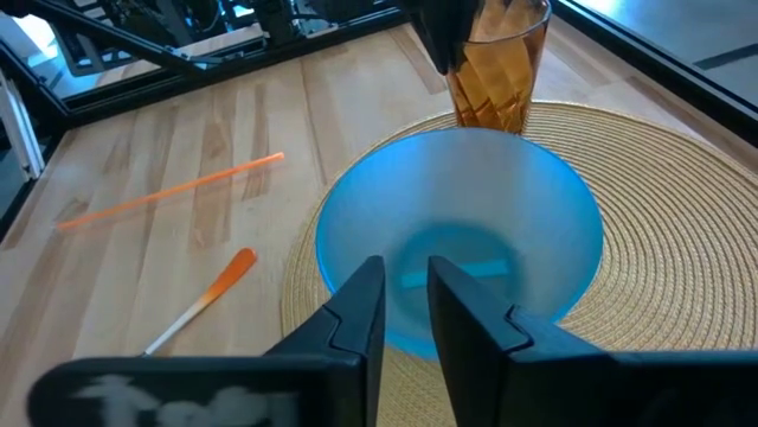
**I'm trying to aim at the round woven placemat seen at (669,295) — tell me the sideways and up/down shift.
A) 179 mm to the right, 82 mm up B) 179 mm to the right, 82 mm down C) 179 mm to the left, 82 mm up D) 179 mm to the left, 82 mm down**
B

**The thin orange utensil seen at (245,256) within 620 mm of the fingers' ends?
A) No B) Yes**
B

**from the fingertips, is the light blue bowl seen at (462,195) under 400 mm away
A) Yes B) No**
A

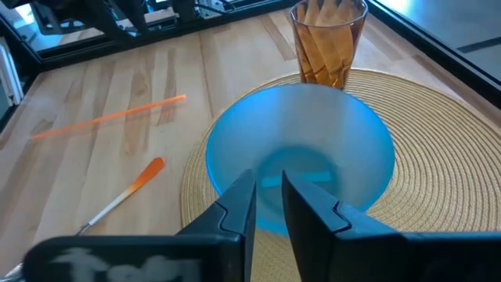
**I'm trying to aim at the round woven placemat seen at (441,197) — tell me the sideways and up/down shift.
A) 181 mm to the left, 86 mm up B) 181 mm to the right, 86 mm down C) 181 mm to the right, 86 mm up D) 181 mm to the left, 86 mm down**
B

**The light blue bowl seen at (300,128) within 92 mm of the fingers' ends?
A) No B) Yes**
A

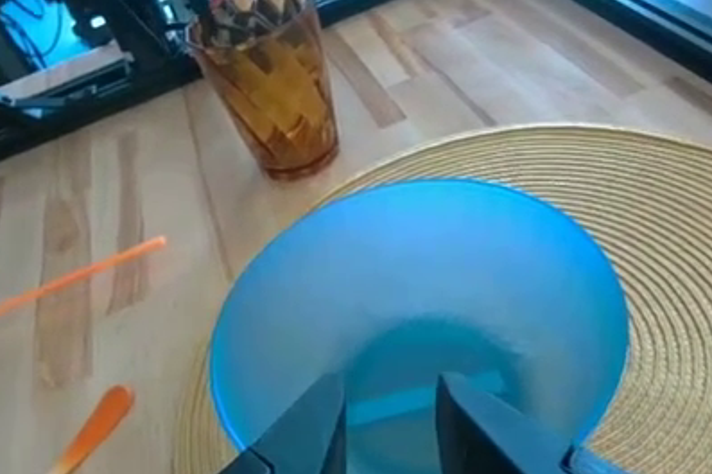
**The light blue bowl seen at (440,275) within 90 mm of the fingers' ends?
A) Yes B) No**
B

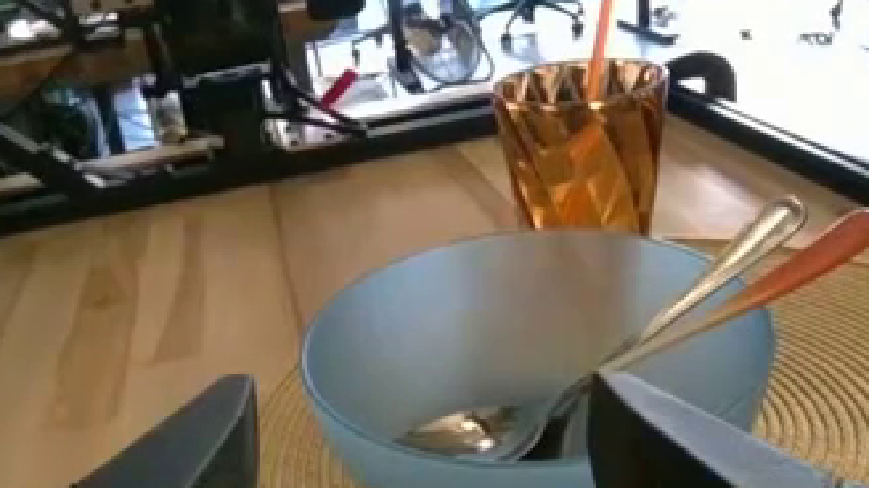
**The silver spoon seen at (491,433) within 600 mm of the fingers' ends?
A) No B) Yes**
B

